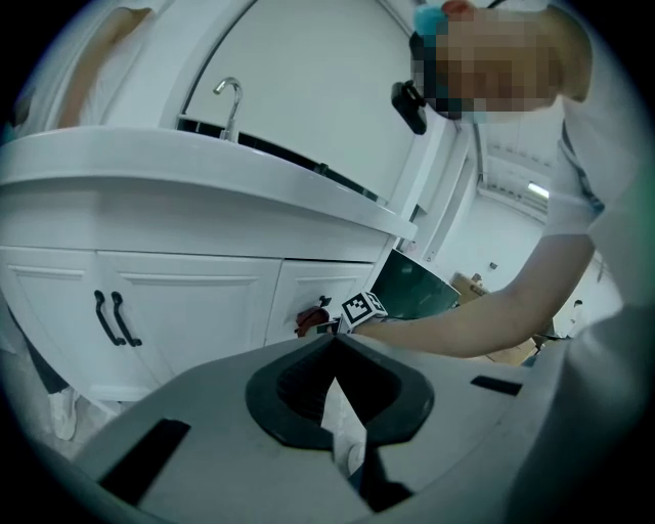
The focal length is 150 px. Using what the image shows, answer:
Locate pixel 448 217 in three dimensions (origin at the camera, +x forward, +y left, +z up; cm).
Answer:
(237.8, -217.3, 80.0)

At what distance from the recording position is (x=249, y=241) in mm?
212

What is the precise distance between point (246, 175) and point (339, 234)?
8.13 inches

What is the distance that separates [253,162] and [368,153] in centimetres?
111.7

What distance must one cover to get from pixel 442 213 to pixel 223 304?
8.162ft

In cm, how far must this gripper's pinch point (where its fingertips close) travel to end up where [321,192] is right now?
17.1

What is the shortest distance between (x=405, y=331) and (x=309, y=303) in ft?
0.734

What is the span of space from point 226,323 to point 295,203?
261 mm

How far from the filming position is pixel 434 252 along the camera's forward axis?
8.519 ft

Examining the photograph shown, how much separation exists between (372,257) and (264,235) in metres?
0.299

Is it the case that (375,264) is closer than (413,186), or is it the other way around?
(375,264)

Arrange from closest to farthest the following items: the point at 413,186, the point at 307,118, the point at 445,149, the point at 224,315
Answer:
1. the point at 224,315
2. the point at 307,118
3. the point at 413,186
4. the point at 445,149

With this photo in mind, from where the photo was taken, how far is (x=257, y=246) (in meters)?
0.224

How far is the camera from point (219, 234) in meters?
0.181

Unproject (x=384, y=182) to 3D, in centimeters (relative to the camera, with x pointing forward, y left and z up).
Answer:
(118.5, -45.4, 66.3)

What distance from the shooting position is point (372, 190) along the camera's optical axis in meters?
1.157

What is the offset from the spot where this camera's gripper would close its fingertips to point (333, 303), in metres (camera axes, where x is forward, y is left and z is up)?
(0.323, 0.001, -0.069)

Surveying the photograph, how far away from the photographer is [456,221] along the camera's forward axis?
2.482 m

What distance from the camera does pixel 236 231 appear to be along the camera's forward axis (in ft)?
0.637

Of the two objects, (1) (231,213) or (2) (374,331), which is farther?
(2) (374,331)

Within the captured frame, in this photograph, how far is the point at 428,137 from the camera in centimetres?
102.9

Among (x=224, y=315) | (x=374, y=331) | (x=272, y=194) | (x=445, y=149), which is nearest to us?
(x=272, y=194)

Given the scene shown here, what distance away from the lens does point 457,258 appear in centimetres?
322.9

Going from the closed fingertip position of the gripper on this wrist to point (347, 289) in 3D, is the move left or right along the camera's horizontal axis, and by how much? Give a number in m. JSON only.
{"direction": "right", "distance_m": 0.040}

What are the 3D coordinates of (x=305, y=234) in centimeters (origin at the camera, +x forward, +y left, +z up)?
(26.4, 4.4, 4.5)

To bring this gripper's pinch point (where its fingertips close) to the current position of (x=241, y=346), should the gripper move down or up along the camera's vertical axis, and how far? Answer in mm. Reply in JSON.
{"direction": "down", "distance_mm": 147}
